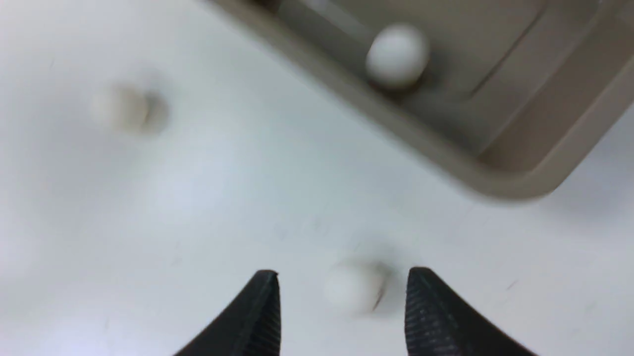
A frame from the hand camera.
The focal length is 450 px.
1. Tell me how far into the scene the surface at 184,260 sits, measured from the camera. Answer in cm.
~34 centimetres
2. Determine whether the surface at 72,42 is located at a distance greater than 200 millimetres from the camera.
Yes
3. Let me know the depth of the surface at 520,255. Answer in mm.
~304 millimetres
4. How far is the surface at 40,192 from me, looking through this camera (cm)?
~36 centimetres
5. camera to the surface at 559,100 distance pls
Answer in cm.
~26 centimetres
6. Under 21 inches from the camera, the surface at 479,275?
Yes
